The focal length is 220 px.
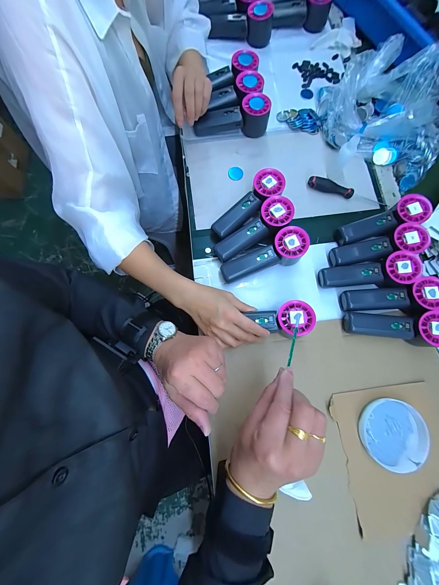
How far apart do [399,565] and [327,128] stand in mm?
773

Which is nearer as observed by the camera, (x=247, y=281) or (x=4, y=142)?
(x=247, y=281)

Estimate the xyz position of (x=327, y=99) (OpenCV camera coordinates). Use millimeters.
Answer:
(238, -423, 486)

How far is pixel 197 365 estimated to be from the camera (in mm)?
270

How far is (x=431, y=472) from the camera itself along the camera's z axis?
33.6 cm

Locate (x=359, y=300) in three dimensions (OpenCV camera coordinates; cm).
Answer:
(24.4, 1.5, 37.5)

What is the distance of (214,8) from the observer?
1.758 feet

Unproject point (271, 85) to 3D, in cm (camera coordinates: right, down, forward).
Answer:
(12.4, -48.7, 52.6)

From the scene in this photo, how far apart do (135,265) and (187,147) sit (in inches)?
11.88

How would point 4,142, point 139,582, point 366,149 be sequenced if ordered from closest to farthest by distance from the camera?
point 366,149
point 139,582
point 4,142

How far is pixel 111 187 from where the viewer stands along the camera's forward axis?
372 mm

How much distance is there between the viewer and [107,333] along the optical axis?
0.345 m

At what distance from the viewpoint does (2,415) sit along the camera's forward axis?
14.6 cm

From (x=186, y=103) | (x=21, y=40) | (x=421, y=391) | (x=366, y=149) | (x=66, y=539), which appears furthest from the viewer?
(x=366, y=149)

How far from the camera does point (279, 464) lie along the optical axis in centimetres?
20.3

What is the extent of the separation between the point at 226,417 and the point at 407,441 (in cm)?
29.5

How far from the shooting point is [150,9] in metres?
0.419

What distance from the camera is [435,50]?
1.321 ft

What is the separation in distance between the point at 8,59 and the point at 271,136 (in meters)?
0.427

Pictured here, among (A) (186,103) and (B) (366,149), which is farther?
(B) (366,149)

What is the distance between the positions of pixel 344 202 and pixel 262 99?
0.263 meters

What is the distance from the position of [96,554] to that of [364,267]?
18.86 inches

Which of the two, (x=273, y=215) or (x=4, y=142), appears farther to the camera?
(x=4, y=142)
